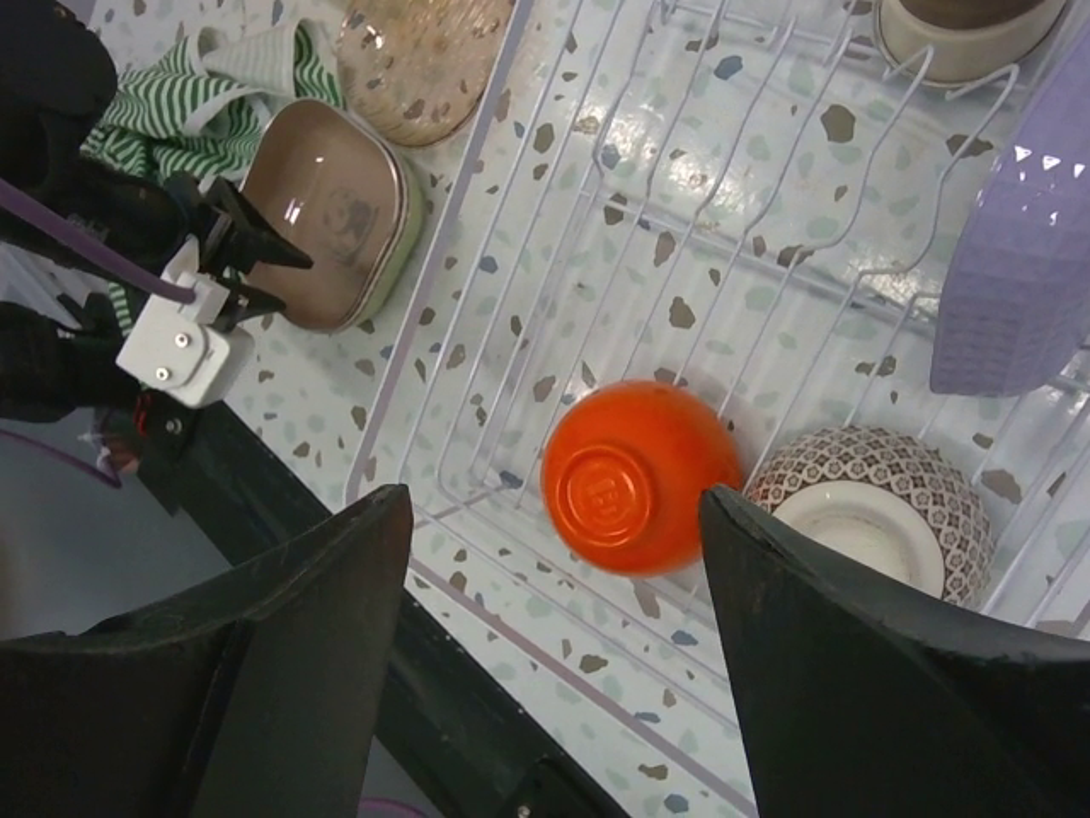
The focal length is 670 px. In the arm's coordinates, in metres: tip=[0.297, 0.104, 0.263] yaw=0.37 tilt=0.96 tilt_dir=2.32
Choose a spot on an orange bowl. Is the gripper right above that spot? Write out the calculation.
Orange bowl: at (634, 455)
Spot straight below the gripper: (766, 447)
Error right in the image ≈ -0.048 m
Error up in the image ≈ -0.002 m
Image right, in the arm's axes = (cos(yaw), sin(yaw)) = (cos(0.37), sin(0.37)) = (0.932, 0.362)
Image up, in the arm's axes = (-sin(yaw), cos(yaw)) = (-0.362, 0.932)
Move = error right × image right + error up × image up = -0.048 × (0.932, 0.362) + (-0.002) × (-0.362, 0.932) = (-0.044, -0.019) m
Goal = tip + move = (0.297, 0.104) + (-0.044, -0.019) = (0.253, 0.085) m
Distance to move = √((-0.044)² + (-0.019)²) = 0.048 m
Lined up (within 0.02 m)? 0.048 ≥ 0.02, so no
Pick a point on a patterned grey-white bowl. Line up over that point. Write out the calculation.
Patterned grey-white bowl: at (891, 460)
Spot straight below the gripper: (766, 447)
Error right in the image ≈ 0.064 m
Error up in the image ≈ -0.001 m
Image right, in the arm's axes = (cos(yaw), sin(yaw)) = (cos(0.37), sin(0.37)) = (0.932, 0.362)
Image up, in the arm's axes = (-sin(yaw), cos(yaw)) = (-0.362, 0.932)
Move = error right × image right + error up × image up = 0.064 × (0.932, 0.362) + (-0.001) × (-0.362, 0.932) = (0.060, 0.022) m
Goal = tip + move = (0.297, 0.104) + (0.060, 0.022) = (0.357, 0.126) m
Distance to move = √(0.060² + 0.022²) = 0.064 m
Lined up to begin with (within 0.02 m)? 0.064 ≥ 0.02, so no
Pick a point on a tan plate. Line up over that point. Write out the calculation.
Tan plate: at (414, 58)
Spot straight below the gripper: (766, 447)
Error right in the image ≈ -0.241 m
Error up in the image ≈ 0.271 m
Image right, in the arm's axes = (cos(yaw), sin(yaw)) = (cos(0.37), sin(0.37)) = (0.932, 0.362)
Image up, in the arm's axes = (-sin(yaw), cos(yaw)) = (-0.362, 0.932)
Move = error right × image right + error up × image up = -0.241 × (0.932, 0.362) + 0.271 × (-0.362, 0.932) = (-0.323, 0.165) m
Goal = tip + move = (0.297, 0.104) + (-0.323, 0.165) = (-0.026, 0.269) m
Distance to move = √((-0.323)² + 0.165²) = 0.363 m
Lined up to begin with (within 0.02 m)? 0.363 ≥ 0.02, so no
